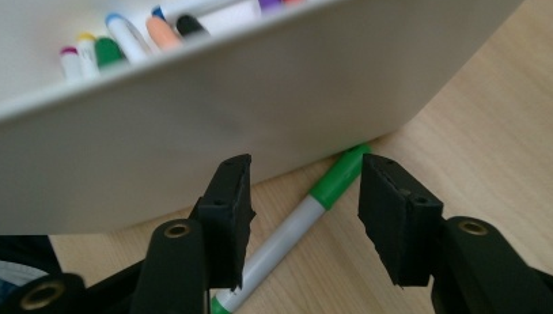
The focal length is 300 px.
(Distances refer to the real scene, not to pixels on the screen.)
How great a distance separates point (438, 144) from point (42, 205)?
0.208m

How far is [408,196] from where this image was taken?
73mm

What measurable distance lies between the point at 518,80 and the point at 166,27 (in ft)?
0.818

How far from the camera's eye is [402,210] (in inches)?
2.83

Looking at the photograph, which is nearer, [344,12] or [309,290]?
[344,12]

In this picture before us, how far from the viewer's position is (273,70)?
0.070 m

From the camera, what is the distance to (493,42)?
0.677 ft

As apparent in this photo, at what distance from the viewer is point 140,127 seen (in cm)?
7.4

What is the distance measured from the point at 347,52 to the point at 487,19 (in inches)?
1.98

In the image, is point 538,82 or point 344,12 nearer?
point 344,12

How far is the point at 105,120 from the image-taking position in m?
0.066

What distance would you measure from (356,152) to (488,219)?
8.9 cm

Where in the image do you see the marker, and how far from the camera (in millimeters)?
(299,224), 173 millimeters

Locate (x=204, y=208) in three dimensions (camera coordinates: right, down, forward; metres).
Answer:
(-0.017, 0.012, 0.070)

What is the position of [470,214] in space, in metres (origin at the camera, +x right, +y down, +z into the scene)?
(0.118, 0.035, 0.177)

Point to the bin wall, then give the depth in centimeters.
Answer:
(199, 116), 7.9 centimeters

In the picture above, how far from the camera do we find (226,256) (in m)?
0.073

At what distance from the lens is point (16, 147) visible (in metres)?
0.065

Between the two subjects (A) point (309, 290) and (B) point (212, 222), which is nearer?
(B) point (212, 222)
